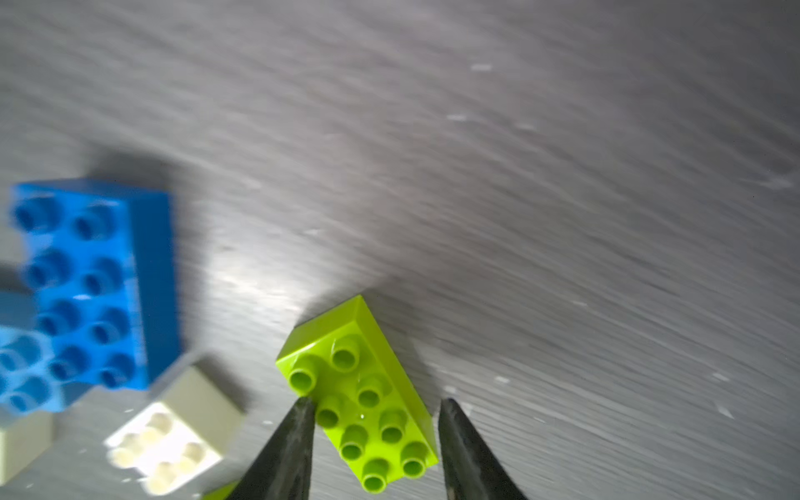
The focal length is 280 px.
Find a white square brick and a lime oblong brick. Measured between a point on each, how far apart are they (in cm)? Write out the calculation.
White square brick: pixel (171, 443), depth ≈ 10.4 cm
Lime oblong brick: pixel (337, 363), depth ≈ 8.7 cm
Difference in the image plane ≈ 7.3 cm
Depth difference = 10.4 - 8.7 = 1.7 cm
Straight-line distance = √(difference in the image plane² + depth difference²) = √(7.3² + 1.7²) = 7.5 cm
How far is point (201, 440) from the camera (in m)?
0.10
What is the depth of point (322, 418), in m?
0.09
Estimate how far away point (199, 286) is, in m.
0.11
